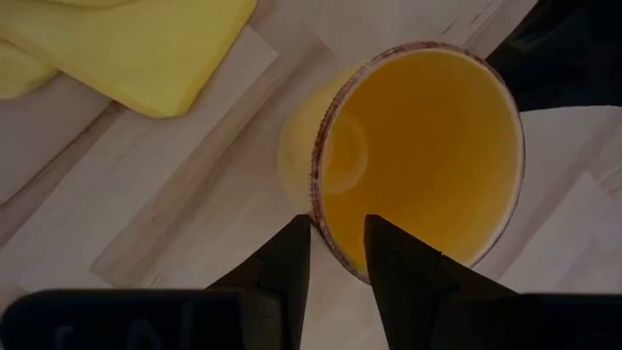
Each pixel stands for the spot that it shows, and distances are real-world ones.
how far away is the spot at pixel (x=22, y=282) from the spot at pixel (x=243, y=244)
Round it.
0.12 m
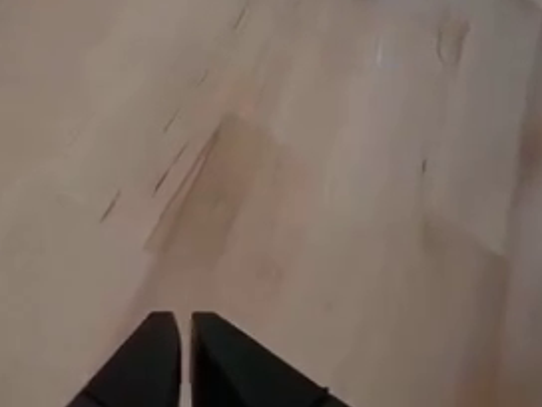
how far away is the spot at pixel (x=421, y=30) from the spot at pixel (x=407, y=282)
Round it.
0.14 m
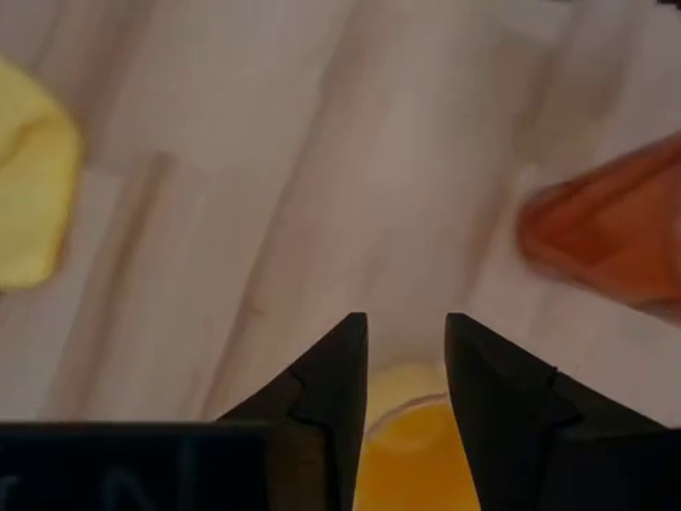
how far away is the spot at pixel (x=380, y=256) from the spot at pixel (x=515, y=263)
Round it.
0.09 m
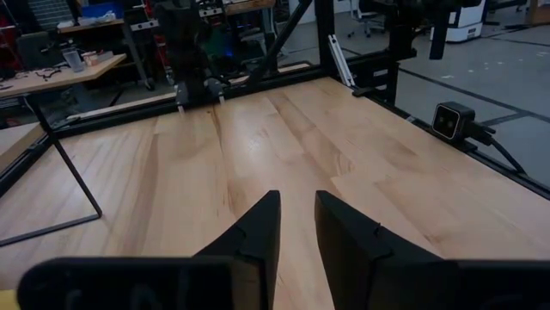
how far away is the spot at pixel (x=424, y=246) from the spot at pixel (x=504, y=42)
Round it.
5.11 m
